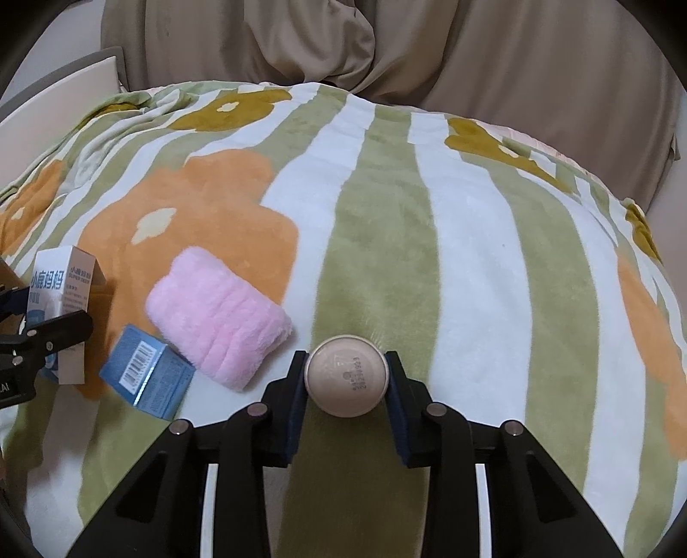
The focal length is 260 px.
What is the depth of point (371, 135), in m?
0.335
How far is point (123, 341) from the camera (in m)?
0.105
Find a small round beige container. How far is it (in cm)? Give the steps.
Position in the image: (347, 371)
Edge pixels: (317, 347), (376, 405)
Span in pixels = √((376 - 317)² + (405 - 347)²) = 83 px
Actual span ≈ 3.4 cm
Depth = focal length · actual span / span in pixels = 260 · 3.4 / 83 = 10.7 cm
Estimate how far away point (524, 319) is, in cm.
13.8
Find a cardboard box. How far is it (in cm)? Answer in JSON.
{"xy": [144, 371], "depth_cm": 9.7}
